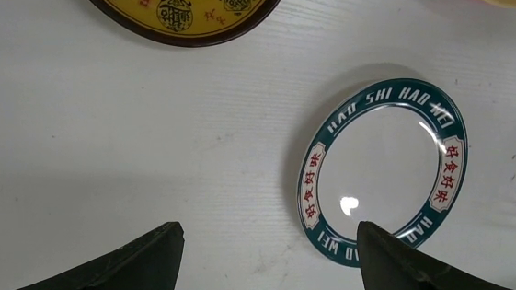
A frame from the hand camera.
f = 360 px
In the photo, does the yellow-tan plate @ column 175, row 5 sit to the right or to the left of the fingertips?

Left

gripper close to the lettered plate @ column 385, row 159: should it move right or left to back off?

Left

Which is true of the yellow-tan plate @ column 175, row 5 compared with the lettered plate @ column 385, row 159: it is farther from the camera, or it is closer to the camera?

Closer

